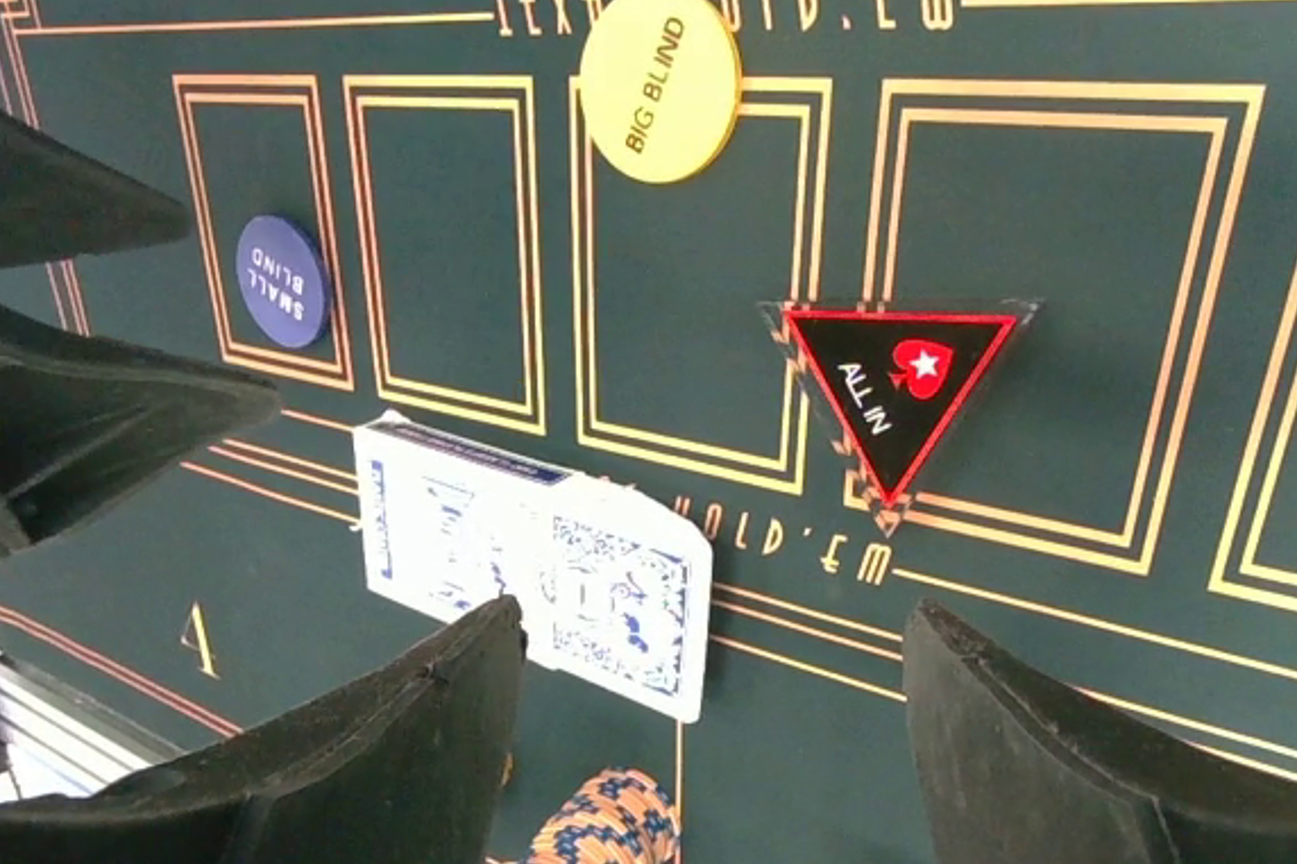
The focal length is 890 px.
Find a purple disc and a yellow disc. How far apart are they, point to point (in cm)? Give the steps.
Purple disc: pixel (280, 266), depth ≈ 32.6 cm
Yellow disc: pixel (658, 62), depth ≈ 22.8 cm
Gap across the image ≈ 14.9 cm
Depth gap = 32.6 - 22.8 = 9.8 cm
Straight-line distance = sqrt(gap across the image^2 + depth gap^2) = sqrt(14.9^2 + 9.8^2) = 17.8 cm
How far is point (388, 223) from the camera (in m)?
0.297
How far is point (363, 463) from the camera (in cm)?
31.6
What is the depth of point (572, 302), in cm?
27.1
